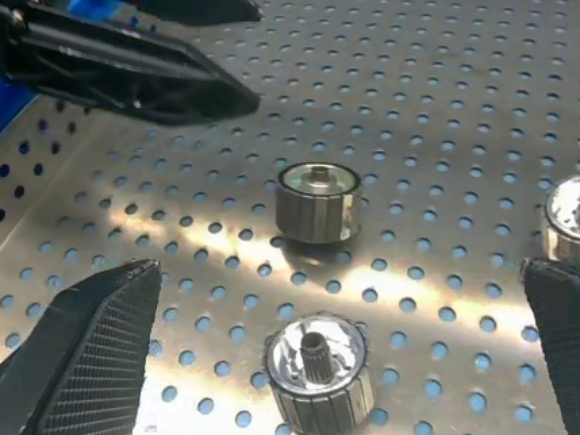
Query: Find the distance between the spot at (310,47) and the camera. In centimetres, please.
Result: 33.9 centimetres.
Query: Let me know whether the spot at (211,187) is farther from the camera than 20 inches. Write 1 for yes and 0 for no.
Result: 0
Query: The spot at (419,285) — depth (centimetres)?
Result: 22.9 centimetres.
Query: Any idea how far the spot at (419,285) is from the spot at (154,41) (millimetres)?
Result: 144 millimetres.
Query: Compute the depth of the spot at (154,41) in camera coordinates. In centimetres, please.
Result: 16.0 centimetres.
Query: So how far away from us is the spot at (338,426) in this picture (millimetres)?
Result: 183 millimetres.
